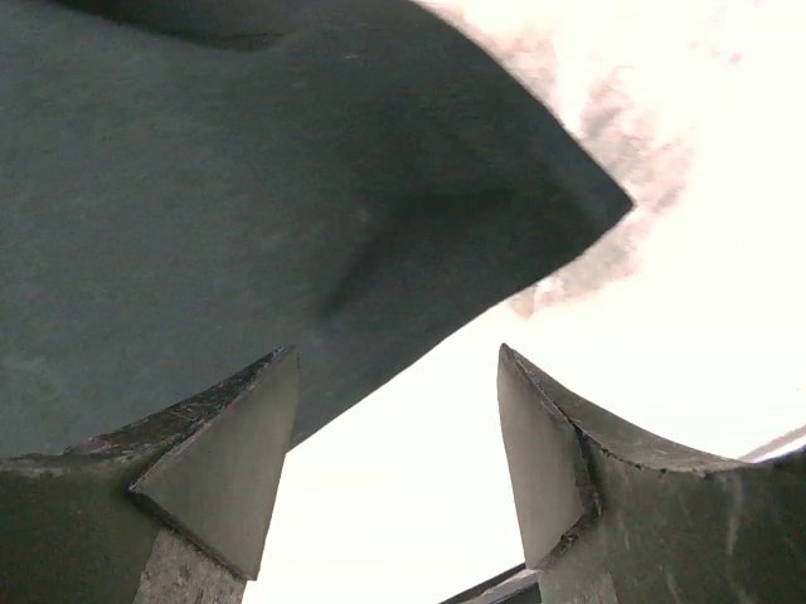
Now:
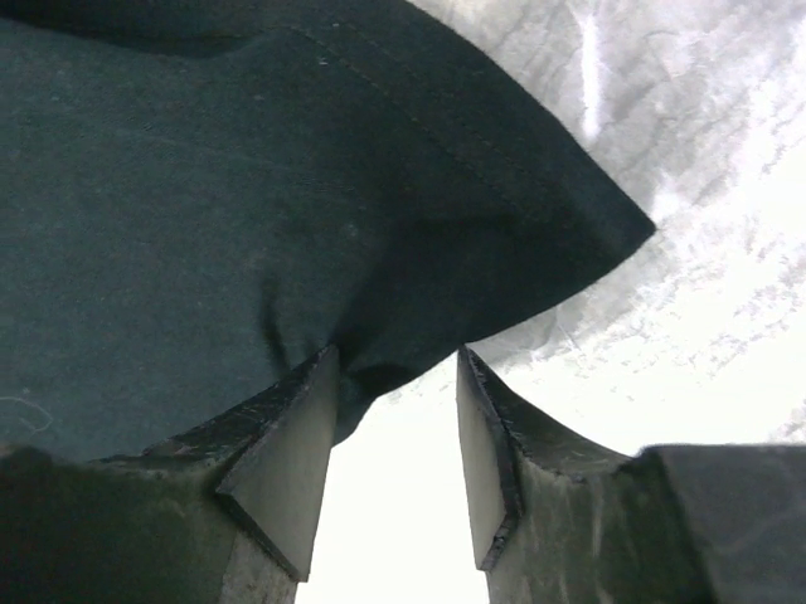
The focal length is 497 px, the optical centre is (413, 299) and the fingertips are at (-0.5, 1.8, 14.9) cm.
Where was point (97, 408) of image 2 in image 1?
[107, 380]
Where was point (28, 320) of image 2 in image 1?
[49, 290]
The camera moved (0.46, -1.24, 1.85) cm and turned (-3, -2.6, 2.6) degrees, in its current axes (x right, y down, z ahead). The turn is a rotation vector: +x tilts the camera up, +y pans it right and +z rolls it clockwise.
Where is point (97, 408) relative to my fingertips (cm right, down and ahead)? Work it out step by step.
In image 1: (107, 380)
Lens distortion: small
With the camera's turn undone = (107, 380) rotated by (3, 2.6, -2.6) degrees = (143, 365)
Parallax in x = 143 − 97 = 46 px
Pixels from centre = 143 − 413 = -270 px
Depth = (focal length × move right − pixels from centre × move ahead) ÷ parallax = (497 × 0.46 − (-270) × 1.85) ÷ 46 = (228.62 − (-499.5)) ÷ 46 = 728.12 ÷ 46 = 15.8 cm
Right of the camera ≈ -10.2 cm
Down from the camera ≈ 3.5 cm
From the fingertips = (right, down, depth) − fingertips = (-10.2, 3.5, 15.8) − (-0.5, 1.8, 14.9) = (-9.7, 1.7, 0.9) cm
If I closed now, would that point be between the fingertips? no
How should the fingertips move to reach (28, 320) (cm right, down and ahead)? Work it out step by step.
In image 1: (49, 290)
Lens distortion: small
With the camera's turn undone = (49, 290) rotated by (3, 2.6, -2.6) degrees = (81, 280)
Parallax in x = 81 − 28 = 53 px
Pixels from centre = 81 − 413 = -332 px
Depth = (focal length × move right − pixels from centre × move ahead) ÷ parallax = (497 × 0.46 − (-332) × 1.85) ÷ 53 = (228.62 − (-614.2)) ÷ 53 = 842.82 ÷ 53 = 15.9 cm
Right of the camera ≈ -12.5 cm
Down from the camera ≈ 0.7 cm
From the fingertips = (right, down, depth) − fingertips = (-12.5, 0.7, 15.9) − (-0.5, 1.8, 14.9) = (-12.0, -1.1, 1.0) cm
If I closed now, would that point be between the fingertips? no
